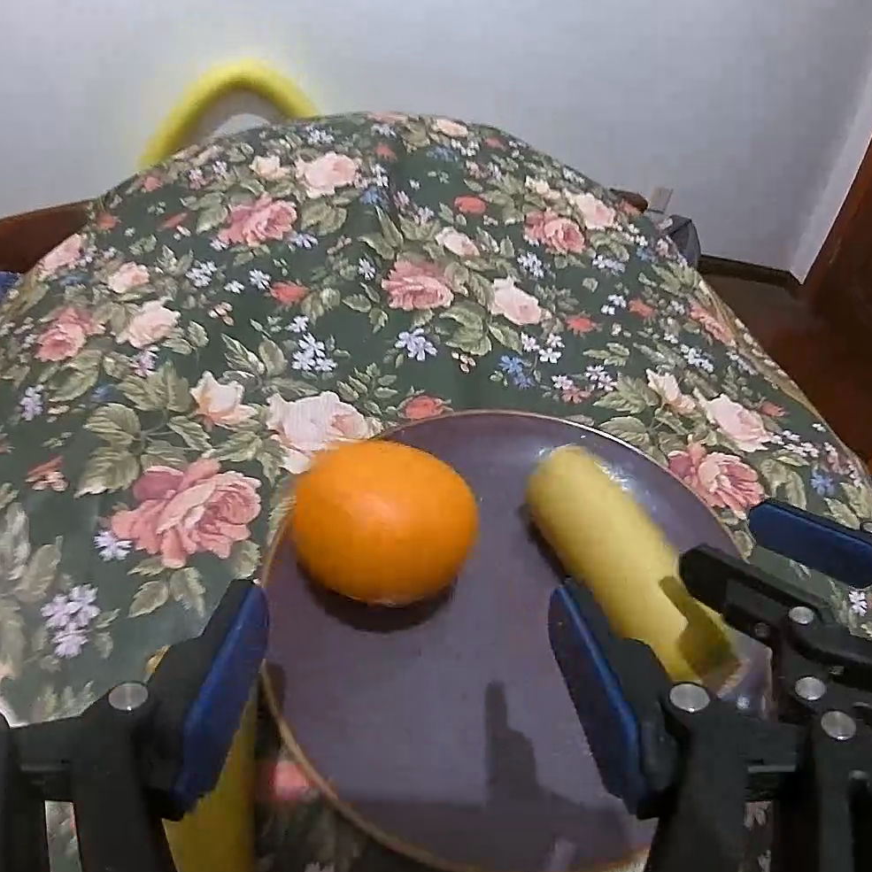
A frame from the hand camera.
Question: If the picture were rotated 90 degrees to the right, would the orange located at 384,522 sit above or below the yellow fruit located at 614,553? Return JSON.
Answer: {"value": "above"}

Question: If the wrist rolled 180 degrees so the camera is upside down, would the orange located at 384,522 show up to the left or right of the yellow fruit located at 614,553? Return JSON.
Answer: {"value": "right"}

